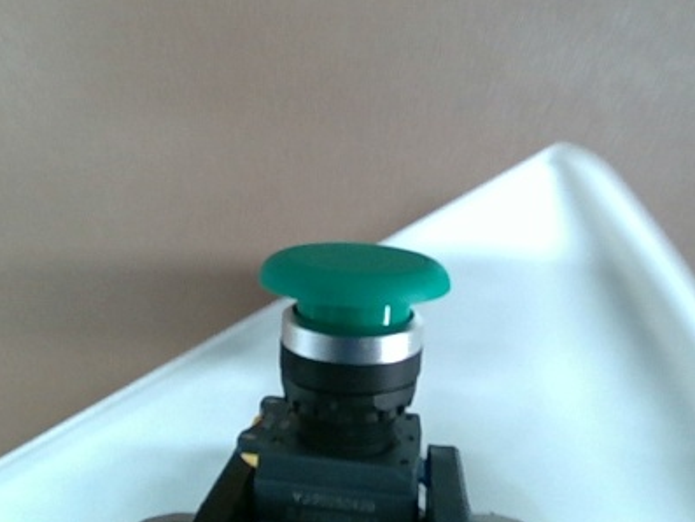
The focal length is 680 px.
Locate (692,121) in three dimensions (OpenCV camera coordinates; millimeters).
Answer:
(126, -51, 237)

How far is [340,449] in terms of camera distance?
0.13m

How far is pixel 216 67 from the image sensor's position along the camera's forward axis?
0.862 feet

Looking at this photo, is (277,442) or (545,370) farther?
(545,370)

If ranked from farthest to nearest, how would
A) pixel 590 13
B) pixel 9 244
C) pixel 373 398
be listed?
1. pixel 9 244
2. pixel 590 13
3. pixel 373 398

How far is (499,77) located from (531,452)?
0.468ft

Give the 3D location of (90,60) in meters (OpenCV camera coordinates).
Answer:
(-0.101, -0.079, 0.270)

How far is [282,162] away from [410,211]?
5.3 cm

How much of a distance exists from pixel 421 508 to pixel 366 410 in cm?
2.3

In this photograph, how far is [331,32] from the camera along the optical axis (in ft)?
0.83

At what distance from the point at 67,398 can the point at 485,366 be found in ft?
0.57

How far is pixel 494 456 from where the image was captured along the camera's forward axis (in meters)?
0.26

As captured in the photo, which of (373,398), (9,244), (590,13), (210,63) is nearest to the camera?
(373,398)

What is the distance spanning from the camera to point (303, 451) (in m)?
0.13

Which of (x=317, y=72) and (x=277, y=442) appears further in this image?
(x=317, y=72)

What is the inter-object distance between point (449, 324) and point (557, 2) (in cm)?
12.5

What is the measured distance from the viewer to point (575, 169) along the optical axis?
24.3 cm

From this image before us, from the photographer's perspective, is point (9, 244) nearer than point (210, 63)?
No

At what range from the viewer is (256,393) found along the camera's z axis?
266mm

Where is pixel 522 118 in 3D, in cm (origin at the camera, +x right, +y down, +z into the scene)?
(6.5, -5.3, 24.7)

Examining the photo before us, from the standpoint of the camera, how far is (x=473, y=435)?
259 millimetres

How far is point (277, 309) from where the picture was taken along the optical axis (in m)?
0.27

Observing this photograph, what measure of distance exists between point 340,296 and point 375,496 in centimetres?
3.8
